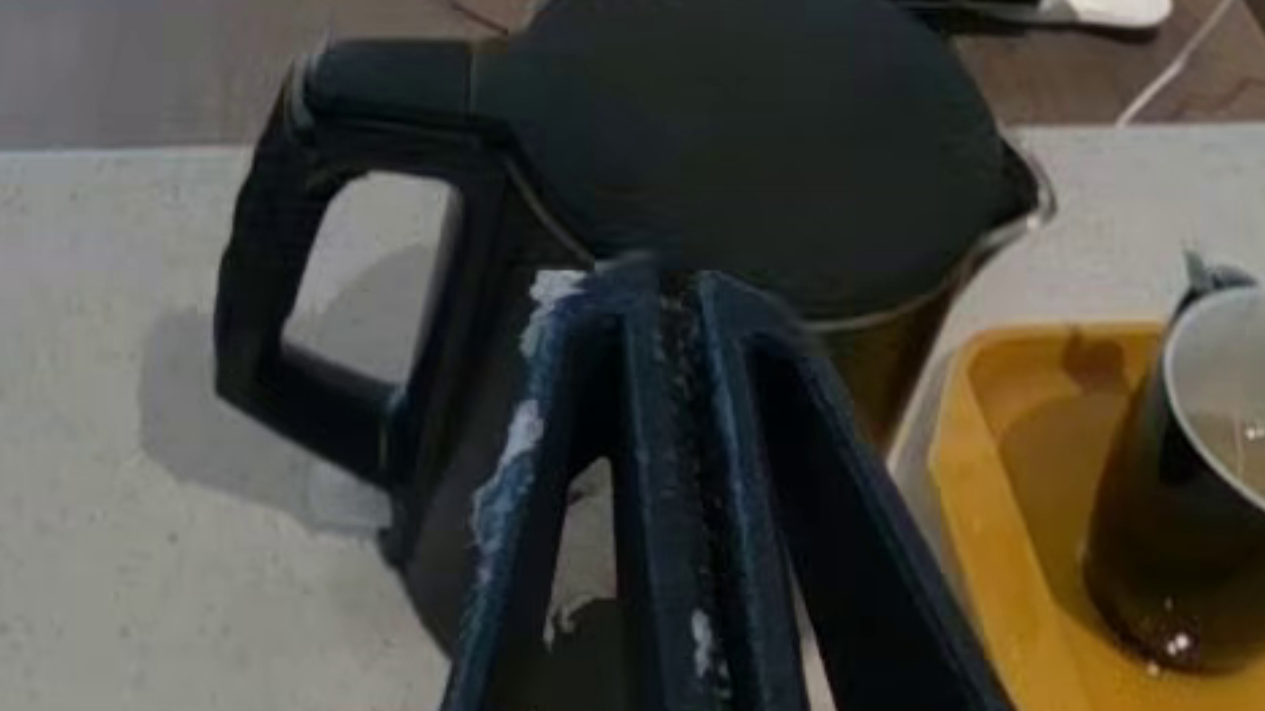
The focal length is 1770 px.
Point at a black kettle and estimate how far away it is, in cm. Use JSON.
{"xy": [717, 117], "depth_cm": 39.6}
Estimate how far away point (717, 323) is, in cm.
10.7
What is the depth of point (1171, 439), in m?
0.48
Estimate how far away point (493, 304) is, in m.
0.42
